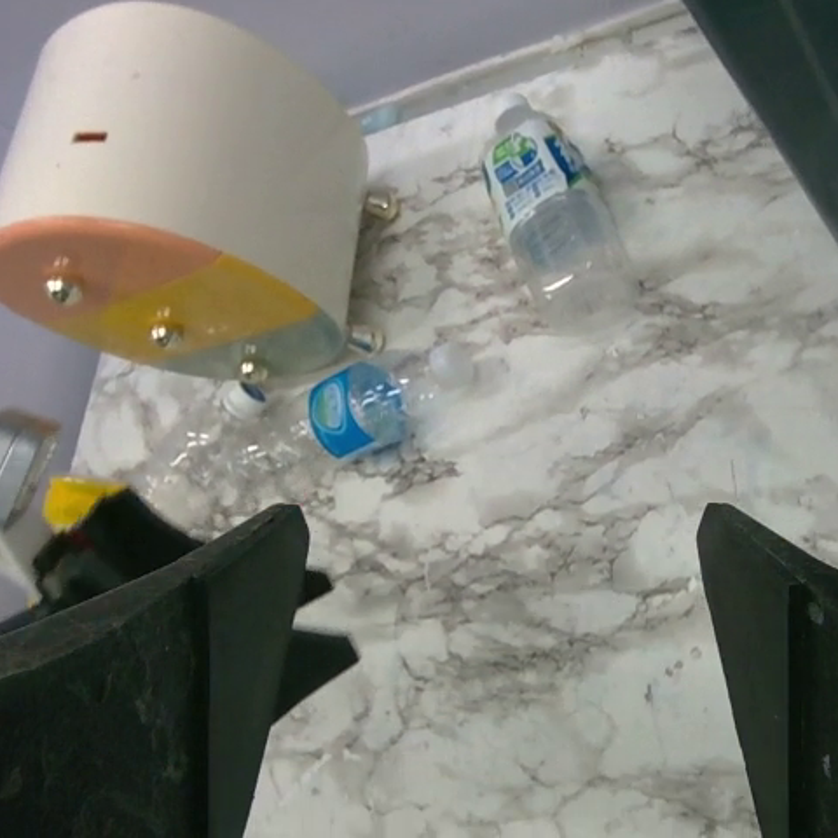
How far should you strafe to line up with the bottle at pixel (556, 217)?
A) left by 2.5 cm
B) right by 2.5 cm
B) right by 2.5 cm

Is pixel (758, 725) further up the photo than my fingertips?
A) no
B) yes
A) no

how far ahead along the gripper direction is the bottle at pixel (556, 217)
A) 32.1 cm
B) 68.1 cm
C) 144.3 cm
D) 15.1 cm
A) 32.1 cm

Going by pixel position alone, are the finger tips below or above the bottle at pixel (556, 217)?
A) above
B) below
B) below

